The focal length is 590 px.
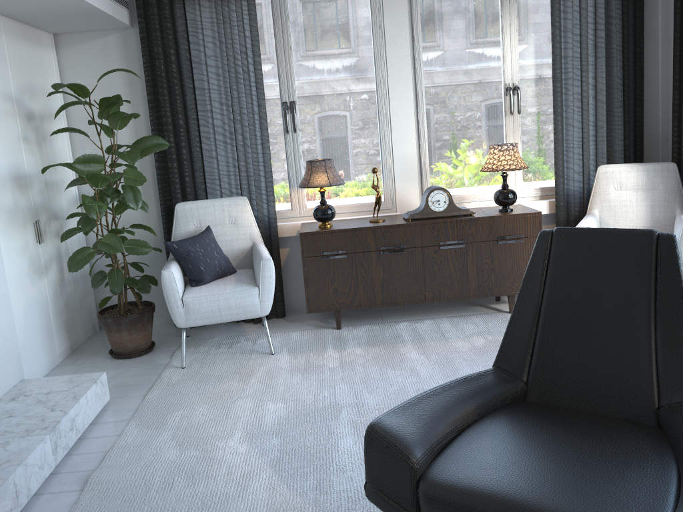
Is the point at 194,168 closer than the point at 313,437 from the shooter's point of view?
No

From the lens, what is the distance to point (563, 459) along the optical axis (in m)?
1.36

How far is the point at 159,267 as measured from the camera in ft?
12.7

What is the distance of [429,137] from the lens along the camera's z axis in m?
3.82

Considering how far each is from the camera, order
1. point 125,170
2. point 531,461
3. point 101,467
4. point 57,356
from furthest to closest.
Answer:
point 57,356 > point 125,170 > point 101,467 > point 531,461

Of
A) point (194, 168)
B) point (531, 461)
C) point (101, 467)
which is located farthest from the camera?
point (194, 168)

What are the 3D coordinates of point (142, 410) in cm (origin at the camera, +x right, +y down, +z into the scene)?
(-89, 80, 264)

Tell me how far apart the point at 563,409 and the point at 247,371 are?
5.76 ft

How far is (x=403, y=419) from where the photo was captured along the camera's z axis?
1484 millimetres

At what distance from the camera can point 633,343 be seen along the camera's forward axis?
157 centimetres

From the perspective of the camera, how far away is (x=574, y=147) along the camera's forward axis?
371 centimetres

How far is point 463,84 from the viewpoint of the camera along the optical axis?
3769 mm

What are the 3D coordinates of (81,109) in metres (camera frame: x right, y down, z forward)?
(-1.63, -0.77, 3.69)

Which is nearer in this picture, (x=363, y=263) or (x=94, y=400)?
(x=94, y=400)

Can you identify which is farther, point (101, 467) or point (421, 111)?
point (421, 111)

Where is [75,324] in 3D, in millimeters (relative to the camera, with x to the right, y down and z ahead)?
(-1608, 556, 3566)

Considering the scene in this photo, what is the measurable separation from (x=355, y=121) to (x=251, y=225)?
3.11 feet

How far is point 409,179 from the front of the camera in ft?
12.6

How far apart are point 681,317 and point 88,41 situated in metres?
3.50

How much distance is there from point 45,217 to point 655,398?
3095 mm

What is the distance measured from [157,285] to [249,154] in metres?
0.97

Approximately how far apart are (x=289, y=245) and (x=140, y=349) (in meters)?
1.12

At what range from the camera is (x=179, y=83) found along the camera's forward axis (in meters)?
3.57
